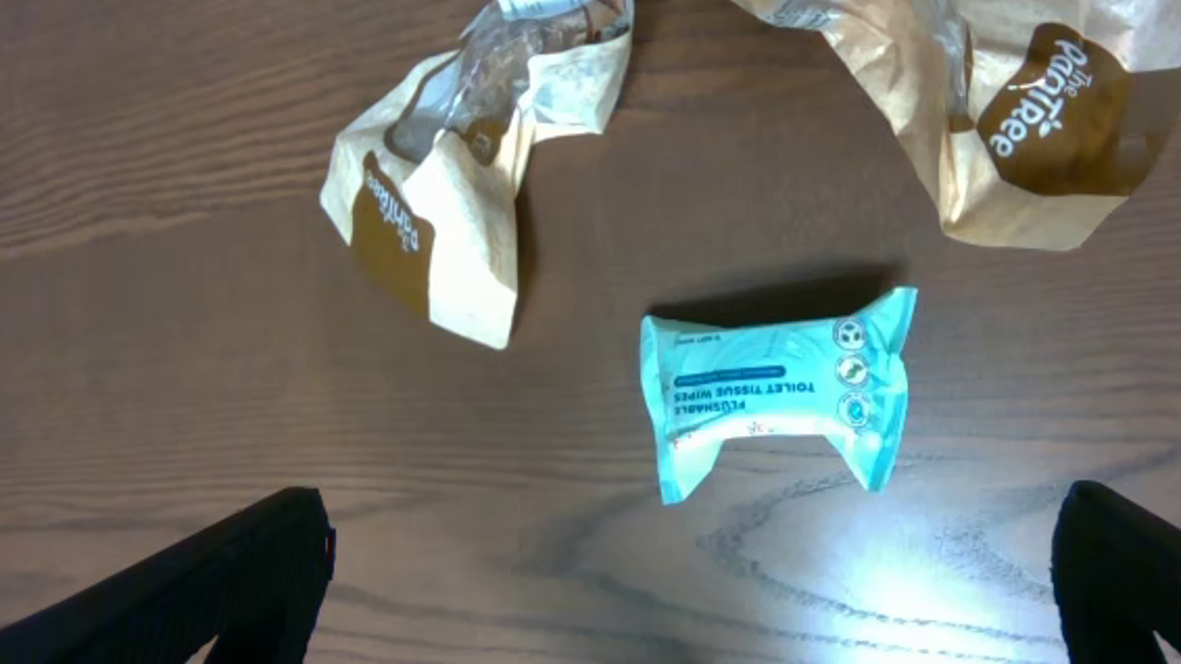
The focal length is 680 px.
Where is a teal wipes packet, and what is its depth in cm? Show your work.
Position in the image: (800, 378)
Endpoints: (647, 404), (907, 388)
Size in the image = √((907 − 647)² + (404 − 388)²) = 260 px
Actual size ≈ 11.2 cm
Distance = focal length × actual size ÷ size in the image = 680 × 11.2 ÷ 260 = 29.3 cm
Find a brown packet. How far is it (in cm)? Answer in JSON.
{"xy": [1017, 51], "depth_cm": 26.1}
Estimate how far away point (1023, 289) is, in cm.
29.5
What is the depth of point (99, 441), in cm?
44.9
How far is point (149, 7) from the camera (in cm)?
42.8
